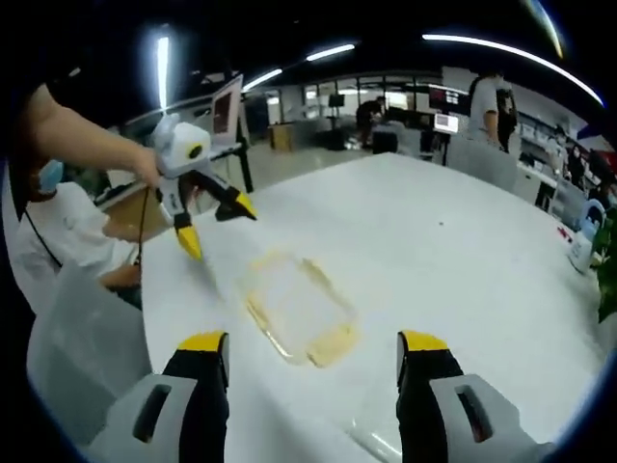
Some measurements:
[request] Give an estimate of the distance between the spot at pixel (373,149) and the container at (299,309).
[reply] 4.0 m
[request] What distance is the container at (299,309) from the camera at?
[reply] 0.3 m
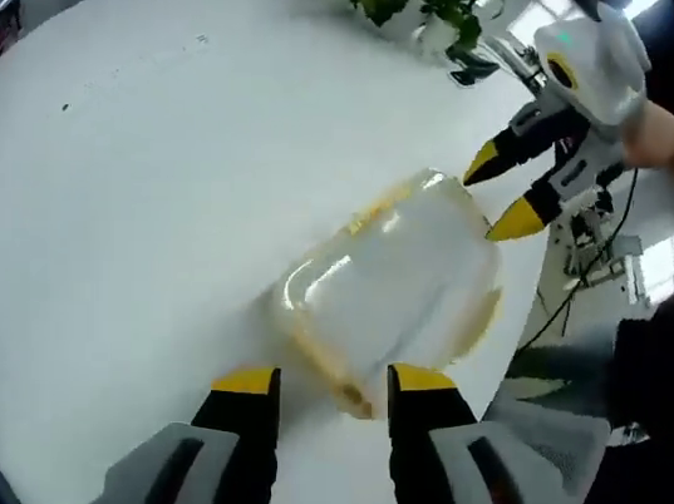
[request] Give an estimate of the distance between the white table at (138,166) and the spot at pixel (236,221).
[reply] 0.1 m
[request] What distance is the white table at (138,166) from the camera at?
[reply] 0.2 m
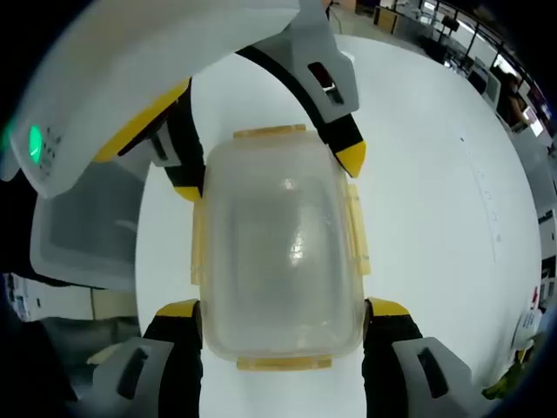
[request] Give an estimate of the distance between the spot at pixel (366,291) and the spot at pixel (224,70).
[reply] 0.5 m
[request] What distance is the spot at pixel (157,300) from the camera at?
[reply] 0.2 m
